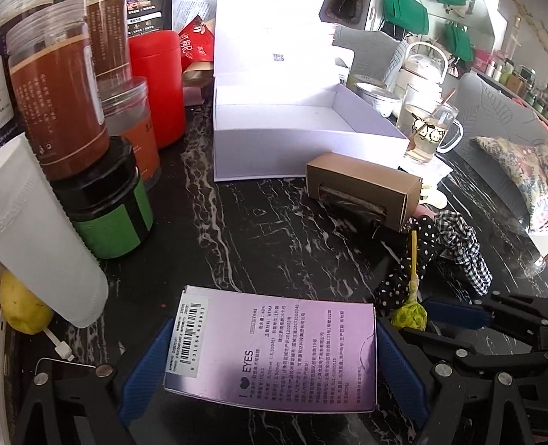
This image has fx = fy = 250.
Please tell me the depth of the tan box at (362, 183) as seen from the camera. Give it in inches. Just the number.

7.6

distance camera the purple carton at (272, 351)
Give it in inches. Just the number.

3.6

What's the depth of the point at (323, 223) in this frame? Give it in inches. Just the number.

8.9

I'm trying to tell which is farther from the camera, the open white box at (297, 135) or the point at (357, 434).

open white box at (297, 135)

The black marble table at (256, 232): less than 11 in from camera? (yes/no)

Yes.

How far from the open white box at (297, 135) is the purple carton at (272, 351)? Give it in inches. Just the number.

7.8

Please determine how far apart the tan box at (362, 183) and the point at (137, 153) are. Give it in inches. Just the number.

7.9

From the camera, how far is the point at (449, 279)? Give it in inches. Just the number.

7.7

